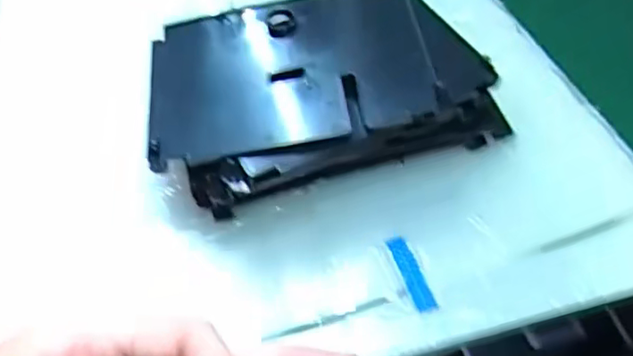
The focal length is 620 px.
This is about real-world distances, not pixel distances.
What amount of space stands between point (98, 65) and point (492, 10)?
0.888 m

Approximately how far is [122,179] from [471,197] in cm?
109.0

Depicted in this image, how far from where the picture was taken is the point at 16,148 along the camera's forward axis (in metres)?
1.443

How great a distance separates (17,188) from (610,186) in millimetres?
1436

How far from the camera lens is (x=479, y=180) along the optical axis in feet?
1.532

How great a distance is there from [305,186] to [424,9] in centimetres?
14.9

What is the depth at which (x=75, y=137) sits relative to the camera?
1363mm

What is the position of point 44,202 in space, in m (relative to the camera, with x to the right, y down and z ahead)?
(-0.669, 0.060, 1.497)

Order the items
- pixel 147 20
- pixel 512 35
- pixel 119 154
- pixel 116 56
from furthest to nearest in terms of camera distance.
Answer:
pixel 119 154 > pixel 116 56 > pixel 147 20 > pixel 512 35

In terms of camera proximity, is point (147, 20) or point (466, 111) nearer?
point (466, 111)

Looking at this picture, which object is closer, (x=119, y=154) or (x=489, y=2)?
(x=489, y=2)

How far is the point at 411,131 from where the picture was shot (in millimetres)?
369

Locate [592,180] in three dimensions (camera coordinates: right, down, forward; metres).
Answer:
(0.190, 0.002, 0.430)

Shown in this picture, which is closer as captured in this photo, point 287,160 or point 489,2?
point 287,160

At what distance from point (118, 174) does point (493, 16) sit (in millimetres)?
1083

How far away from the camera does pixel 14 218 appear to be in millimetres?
1564

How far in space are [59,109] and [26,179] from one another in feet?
0.903

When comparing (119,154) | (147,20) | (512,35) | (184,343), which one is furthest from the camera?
(119,154)

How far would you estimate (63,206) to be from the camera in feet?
4.881

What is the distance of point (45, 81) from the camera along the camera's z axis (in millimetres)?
1282

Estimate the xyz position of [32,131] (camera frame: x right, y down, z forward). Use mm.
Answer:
(-652, -106, 1400)

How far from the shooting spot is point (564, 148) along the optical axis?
44.1cm

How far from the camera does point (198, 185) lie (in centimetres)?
37.3
